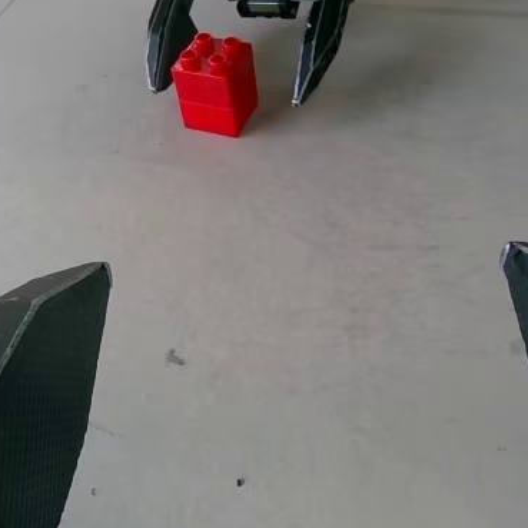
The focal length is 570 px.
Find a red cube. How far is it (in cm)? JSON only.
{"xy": [213, 85], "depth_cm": 27.6}
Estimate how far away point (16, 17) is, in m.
0.392
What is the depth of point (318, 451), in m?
0.184
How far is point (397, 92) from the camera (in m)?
0.298
